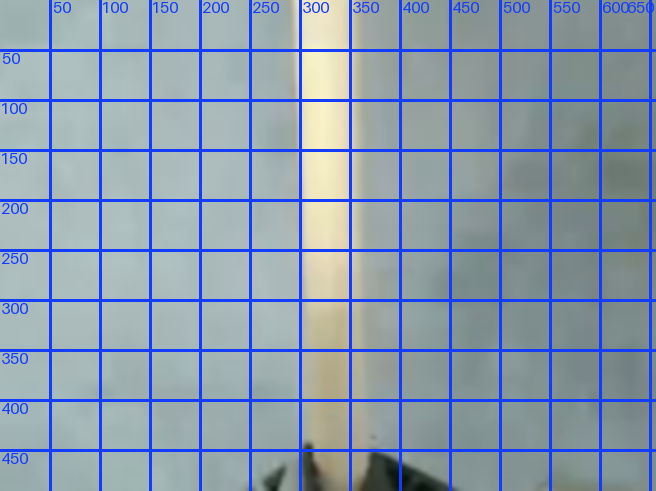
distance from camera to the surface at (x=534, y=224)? ~266 millimetres.
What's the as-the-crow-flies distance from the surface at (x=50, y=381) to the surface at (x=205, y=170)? ~73 millimetres.
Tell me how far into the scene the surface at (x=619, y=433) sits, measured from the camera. ~257 millimetres.
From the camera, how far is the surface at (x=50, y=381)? ~299 millimetres.
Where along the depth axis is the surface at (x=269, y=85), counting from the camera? ~287 millimetres.
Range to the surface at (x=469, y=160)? ~271 millimetres.
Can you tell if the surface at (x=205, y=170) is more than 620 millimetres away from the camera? No.
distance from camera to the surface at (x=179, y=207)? ~292 millimetres.
